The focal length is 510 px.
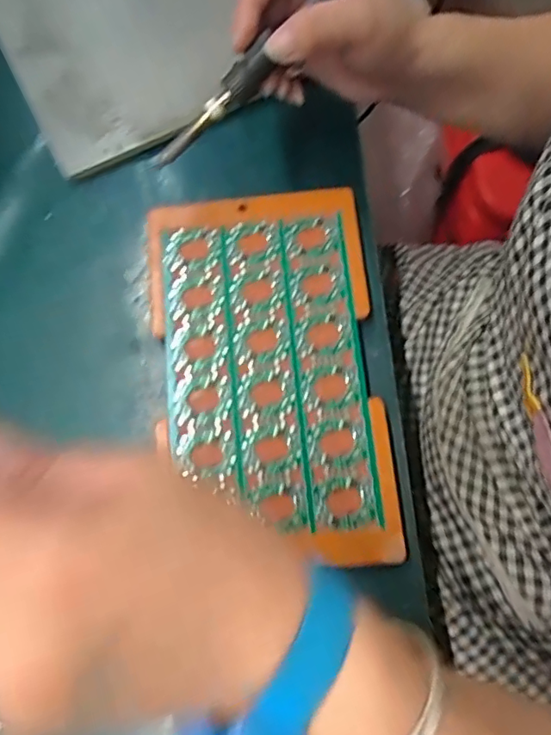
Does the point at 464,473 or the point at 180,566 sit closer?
the point at 180,566

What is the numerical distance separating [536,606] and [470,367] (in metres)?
0.161

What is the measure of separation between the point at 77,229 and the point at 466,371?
0.974 feet

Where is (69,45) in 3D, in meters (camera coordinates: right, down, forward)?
(-0.152, -0.237, 0.379)

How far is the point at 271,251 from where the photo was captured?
340mm

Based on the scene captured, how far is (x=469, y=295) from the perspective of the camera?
425 mm

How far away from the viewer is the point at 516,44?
35.9cm

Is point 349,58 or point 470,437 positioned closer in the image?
point 349,58

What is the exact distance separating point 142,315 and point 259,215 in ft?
0.341

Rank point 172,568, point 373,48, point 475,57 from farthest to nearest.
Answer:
point 475,57 → point 373,48 → point 172,568

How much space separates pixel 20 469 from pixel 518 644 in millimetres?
345

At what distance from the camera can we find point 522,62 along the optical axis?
364 millimetres

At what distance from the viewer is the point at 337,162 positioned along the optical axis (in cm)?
39.2

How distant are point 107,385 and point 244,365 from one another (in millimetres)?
93

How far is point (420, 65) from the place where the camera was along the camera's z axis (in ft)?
1.073

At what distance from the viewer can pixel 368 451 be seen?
0.305 metres

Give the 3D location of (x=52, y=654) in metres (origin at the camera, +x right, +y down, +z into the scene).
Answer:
(-0.052, 0.067, 0.121)

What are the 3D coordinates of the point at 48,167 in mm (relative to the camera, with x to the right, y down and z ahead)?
(-165, -146, 375)

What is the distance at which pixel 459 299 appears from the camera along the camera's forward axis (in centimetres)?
43.1

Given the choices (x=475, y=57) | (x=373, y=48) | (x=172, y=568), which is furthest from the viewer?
(x=475, y=57)

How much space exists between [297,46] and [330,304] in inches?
5.74

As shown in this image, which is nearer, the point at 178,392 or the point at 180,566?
the point at 180,566

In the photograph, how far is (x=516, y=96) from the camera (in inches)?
14.52
